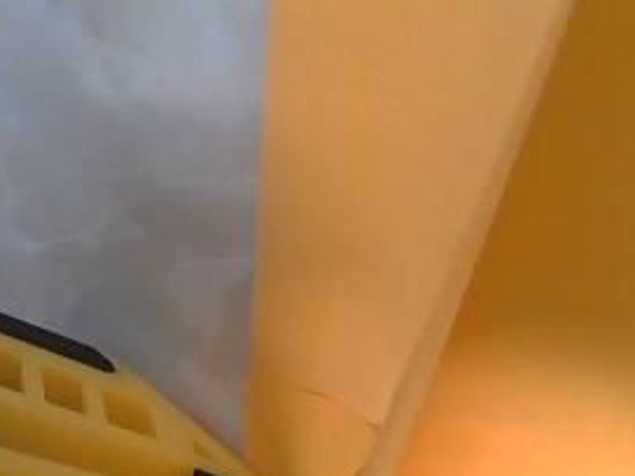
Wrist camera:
(1) From the camera, how far is the spot at (115,400)?
Solution: 14.9 centimetres
(2) Please determine whether the spot at (78,129) is closer to the camera than the spot at (601,423).
Solution: no
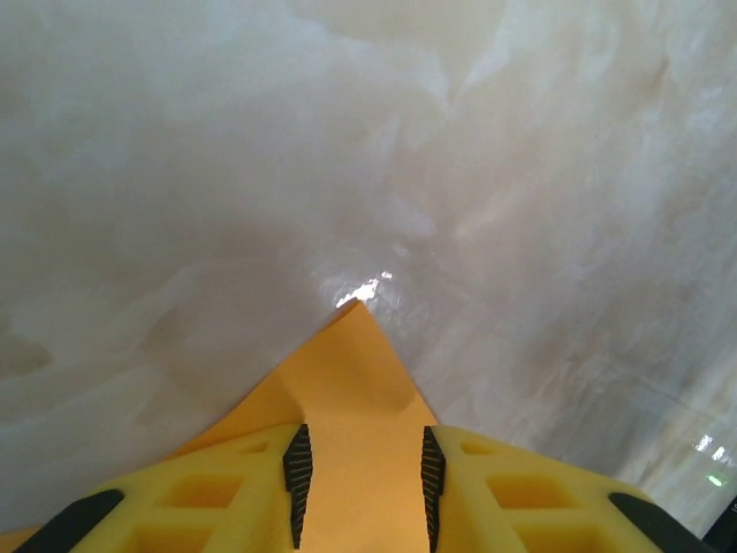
(3) From the camera, how far is the spot at (381,480)?
Solution: 10.9 centimetres
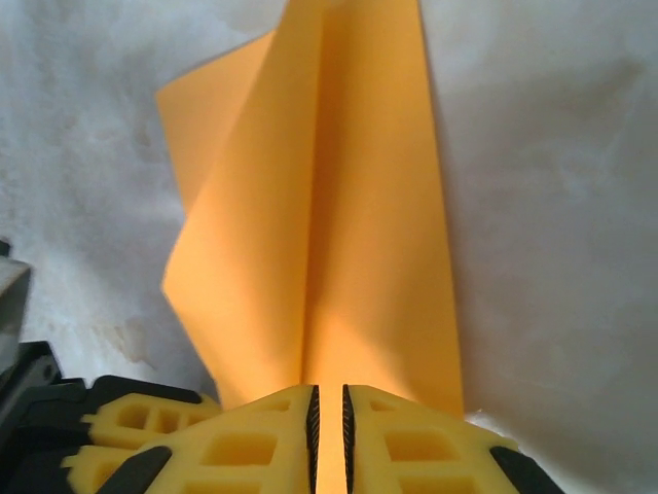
(4) From the camera, how far is the spot at (187,384)?
Solution: 18.3 centimetres
